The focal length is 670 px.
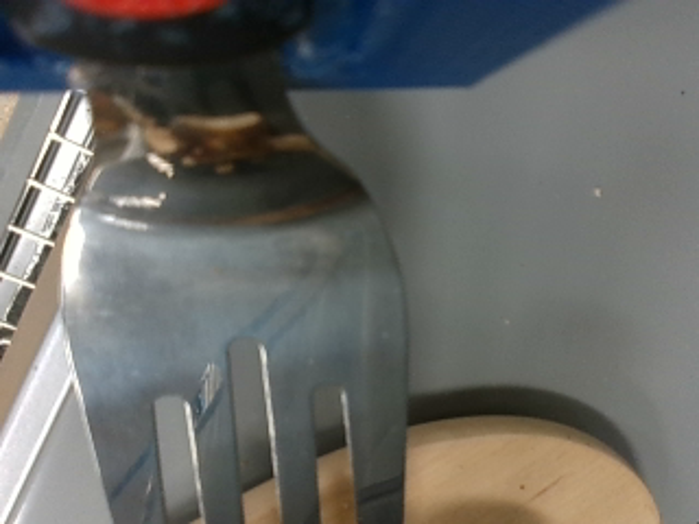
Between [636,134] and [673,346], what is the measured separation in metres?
0.058

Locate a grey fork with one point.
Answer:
(241, 284)

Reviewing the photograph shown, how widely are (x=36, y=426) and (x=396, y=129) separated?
100 mm

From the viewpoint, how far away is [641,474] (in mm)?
186

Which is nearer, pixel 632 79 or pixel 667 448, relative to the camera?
pixel 632 79

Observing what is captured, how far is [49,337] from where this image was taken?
138 mm

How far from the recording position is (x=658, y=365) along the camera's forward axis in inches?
6.86

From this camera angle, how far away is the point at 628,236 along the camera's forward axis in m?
0.159

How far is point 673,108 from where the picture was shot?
15.2cm

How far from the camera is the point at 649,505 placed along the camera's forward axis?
0.541ft

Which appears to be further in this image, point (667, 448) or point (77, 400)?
point (667, 448)

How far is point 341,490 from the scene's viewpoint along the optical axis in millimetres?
143

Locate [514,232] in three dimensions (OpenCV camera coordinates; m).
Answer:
(0.035, -0.006, 0.153)

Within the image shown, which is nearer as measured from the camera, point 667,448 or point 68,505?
point 68,505

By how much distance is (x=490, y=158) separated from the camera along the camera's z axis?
146 mm

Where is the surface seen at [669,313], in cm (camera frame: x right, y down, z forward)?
(7.8, 1.4, 16.9)

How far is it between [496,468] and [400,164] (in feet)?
0.234

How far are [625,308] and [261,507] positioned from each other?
0.323ft
